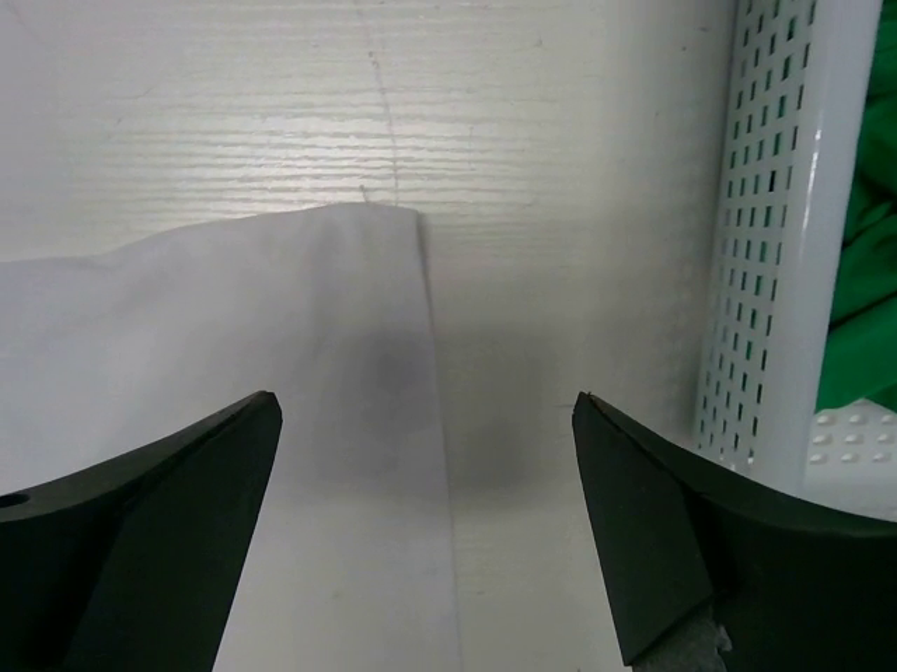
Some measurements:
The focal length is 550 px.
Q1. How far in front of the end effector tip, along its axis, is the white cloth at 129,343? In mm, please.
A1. 55mm

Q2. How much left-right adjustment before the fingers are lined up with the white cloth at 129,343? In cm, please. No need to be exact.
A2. left: 12cm

